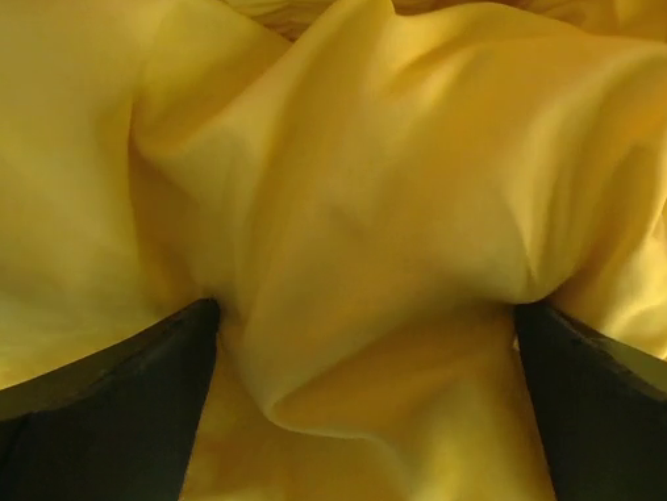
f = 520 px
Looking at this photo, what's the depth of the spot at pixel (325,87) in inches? 3.9
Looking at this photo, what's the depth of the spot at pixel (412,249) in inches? 4.1
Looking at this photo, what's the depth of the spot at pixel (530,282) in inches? 4.3
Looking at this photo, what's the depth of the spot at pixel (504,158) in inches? 3.7
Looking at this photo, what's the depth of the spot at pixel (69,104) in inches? 4.1
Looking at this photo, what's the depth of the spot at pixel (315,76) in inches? 3.9
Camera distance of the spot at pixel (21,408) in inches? 3.0
